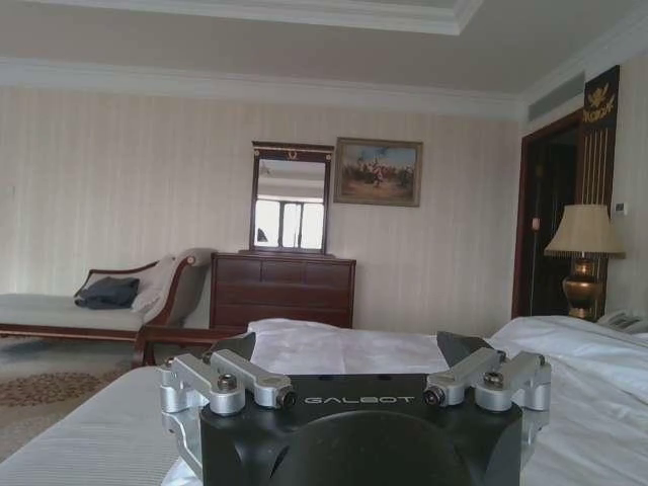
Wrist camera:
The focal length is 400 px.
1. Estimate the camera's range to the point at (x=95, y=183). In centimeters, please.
356.8 centimeters.
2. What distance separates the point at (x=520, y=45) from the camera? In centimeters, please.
281.7 centimeters.
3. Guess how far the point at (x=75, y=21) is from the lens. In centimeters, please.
281.3 centimeters.
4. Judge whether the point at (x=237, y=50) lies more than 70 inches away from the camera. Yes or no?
Yes.
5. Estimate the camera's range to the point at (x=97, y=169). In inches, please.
140.5 inches.
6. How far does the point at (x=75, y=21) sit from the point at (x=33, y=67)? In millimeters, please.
1085 millimeters.
